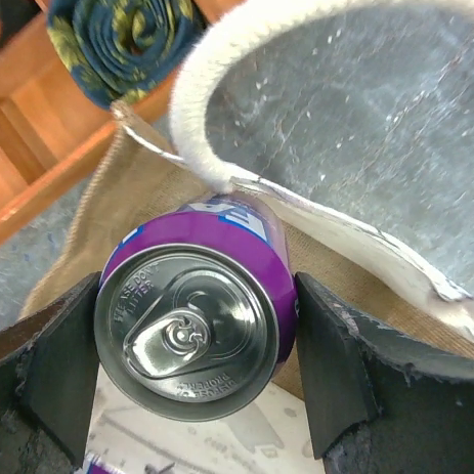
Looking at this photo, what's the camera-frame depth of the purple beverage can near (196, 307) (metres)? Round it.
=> roughly 0.11 m
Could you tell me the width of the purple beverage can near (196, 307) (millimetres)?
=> roughly 61 mm
